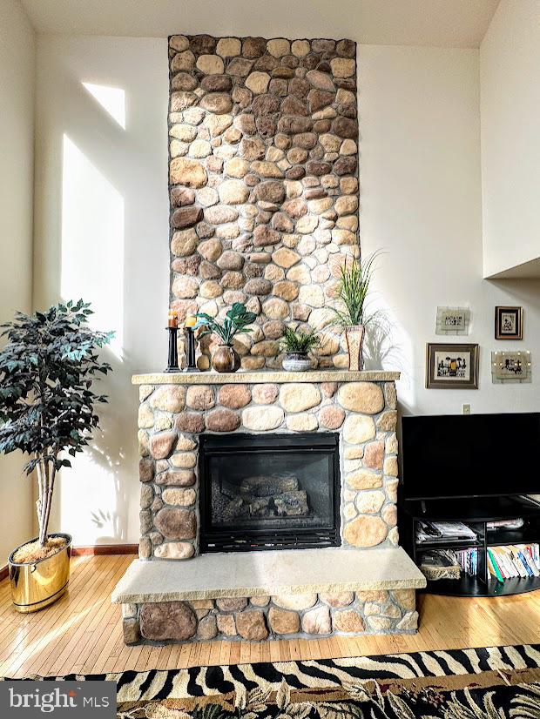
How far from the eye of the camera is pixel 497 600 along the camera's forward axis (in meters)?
2.36

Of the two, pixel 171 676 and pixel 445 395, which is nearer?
pixel 171 676

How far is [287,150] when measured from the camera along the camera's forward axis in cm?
288

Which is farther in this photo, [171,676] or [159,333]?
[159,333]

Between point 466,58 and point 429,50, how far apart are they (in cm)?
29

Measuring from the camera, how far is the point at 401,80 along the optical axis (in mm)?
2967

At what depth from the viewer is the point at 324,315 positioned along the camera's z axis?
2.86 meters

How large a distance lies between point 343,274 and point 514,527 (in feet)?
6.64

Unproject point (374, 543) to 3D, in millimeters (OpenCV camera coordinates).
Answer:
(604, 1069, 2322)

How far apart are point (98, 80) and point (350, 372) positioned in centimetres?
272

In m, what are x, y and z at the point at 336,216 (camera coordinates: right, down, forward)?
(0.48, -1.04, 2.90)

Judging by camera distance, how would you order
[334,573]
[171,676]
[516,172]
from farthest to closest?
[516,172] > [334,573] > [171,676]

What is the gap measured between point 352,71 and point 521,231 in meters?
1.68

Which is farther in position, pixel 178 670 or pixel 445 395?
pixel 445 395

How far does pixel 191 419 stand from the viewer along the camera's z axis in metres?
2.31

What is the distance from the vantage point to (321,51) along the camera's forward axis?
2908 millimetres

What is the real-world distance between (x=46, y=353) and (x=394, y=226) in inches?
97.6

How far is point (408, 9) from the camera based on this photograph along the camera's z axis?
9.04ft

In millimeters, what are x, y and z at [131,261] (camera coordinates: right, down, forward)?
(-992, -700, 2857)

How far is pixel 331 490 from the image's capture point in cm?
240

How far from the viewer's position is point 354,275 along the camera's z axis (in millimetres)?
2805

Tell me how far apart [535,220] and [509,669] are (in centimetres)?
239

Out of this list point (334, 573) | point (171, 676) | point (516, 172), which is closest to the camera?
point (171, 676)
